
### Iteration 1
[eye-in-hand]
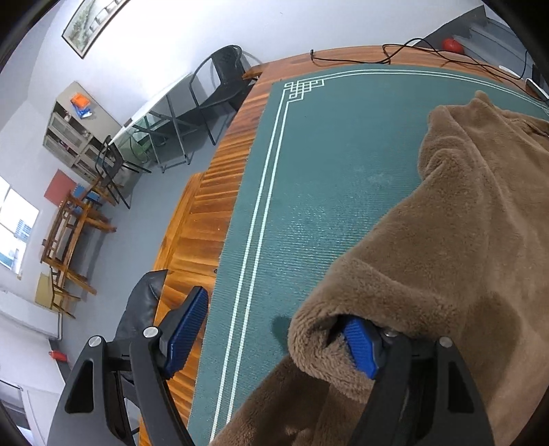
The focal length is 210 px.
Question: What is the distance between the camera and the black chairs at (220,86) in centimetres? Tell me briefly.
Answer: Approximately 152.2 centimeters.

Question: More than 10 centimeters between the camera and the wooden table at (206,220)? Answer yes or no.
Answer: Yes.


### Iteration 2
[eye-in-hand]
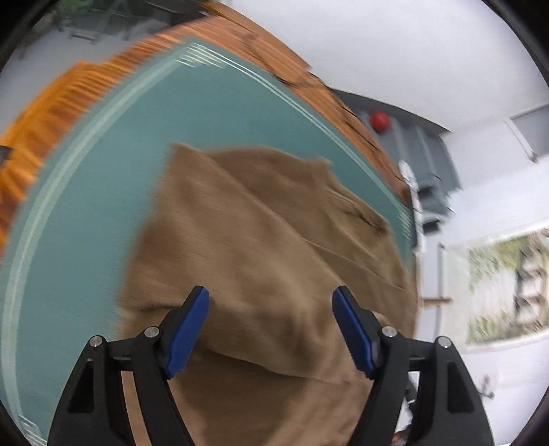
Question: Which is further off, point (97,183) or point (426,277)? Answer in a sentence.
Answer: My answer is point (426,277).

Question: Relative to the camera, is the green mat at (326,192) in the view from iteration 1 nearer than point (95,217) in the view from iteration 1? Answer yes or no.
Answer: Yes.

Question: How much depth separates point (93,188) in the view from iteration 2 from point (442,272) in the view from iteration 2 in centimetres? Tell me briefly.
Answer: Roughly 93.6 centimeters farther from the camera.

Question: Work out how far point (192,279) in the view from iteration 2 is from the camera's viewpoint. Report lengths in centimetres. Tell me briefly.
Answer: Estimated at 16.8 centimeters.

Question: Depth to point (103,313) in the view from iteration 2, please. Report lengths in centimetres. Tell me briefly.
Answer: About 13.8 centimeters.

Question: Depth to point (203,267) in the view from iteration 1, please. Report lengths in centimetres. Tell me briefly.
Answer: Depth: 21.5 centimeters.

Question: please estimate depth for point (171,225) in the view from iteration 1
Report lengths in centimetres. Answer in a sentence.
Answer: It's about 76.8 centimeters away.

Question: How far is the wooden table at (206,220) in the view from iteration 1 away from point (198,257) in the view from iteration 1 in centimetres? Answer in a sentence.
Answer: My estimate is 4.8 centimeters.

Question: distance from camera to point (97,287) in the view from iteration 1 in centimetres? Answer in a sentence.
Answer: Its depth is about 167.7 centimeters.

